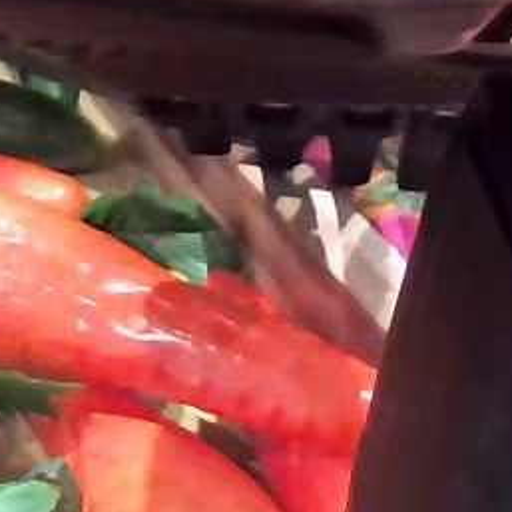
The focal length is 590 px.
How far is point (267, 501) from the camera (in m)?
0.151
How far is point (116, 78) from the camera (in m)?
0.064
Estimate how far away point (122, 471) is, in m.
0.145
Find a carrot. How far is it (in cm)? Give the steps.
Pixel: (6, 279)
Edges: (99, 383), (144, 259)
Apparent size = √((144 - 99)² + (383 - 259)²) = 132 px
Physical size ≈ 3.3 cm
Distance from the camera = focal length · physical size / apparent size = 590 · 3.3 / 132 = 14.8 cm
